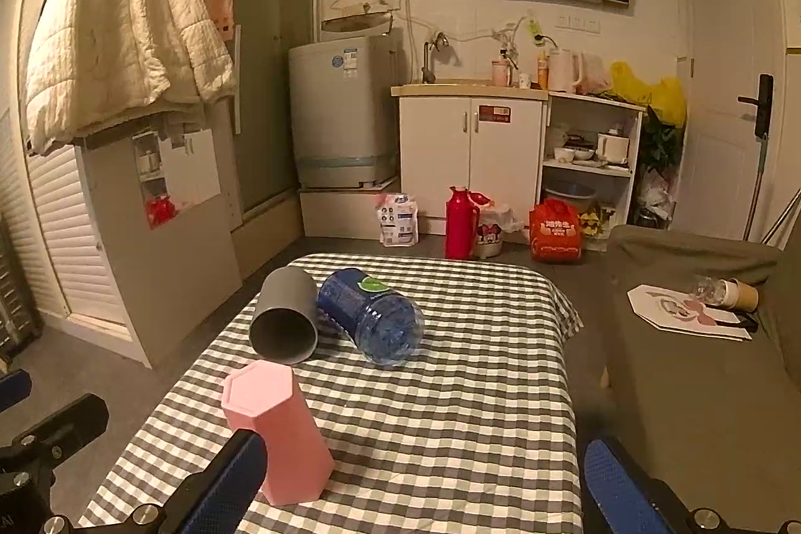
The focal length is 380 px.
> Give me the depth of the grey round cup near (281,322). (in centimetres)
about 42.1 centimetres
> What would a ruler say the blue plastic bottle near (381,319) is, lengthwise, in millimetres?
about 122 millimetres
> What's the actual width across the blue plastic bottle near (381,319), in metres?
about 0.061 metres
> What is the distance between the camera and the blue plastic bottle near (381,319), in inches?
about 14.0 inches
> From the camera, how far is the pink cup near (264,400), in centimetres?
about 21.2 centimetres
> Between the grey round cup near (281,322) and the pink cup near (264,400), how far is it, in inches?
about 8.9 inches
